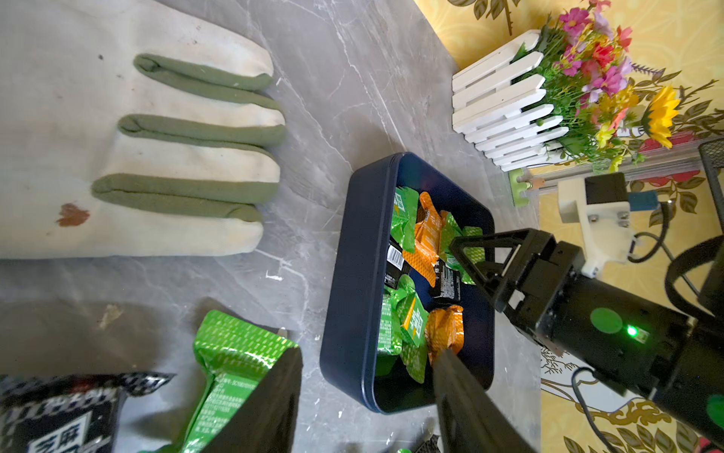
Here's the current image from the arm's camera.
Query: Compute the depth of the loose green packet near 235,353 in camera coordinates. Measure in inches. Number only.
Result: 6.3
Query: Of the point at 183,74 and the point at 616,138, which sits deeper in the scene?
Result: point at 616,138
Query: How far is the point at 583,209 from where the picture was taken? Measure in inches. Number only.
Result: 8.5
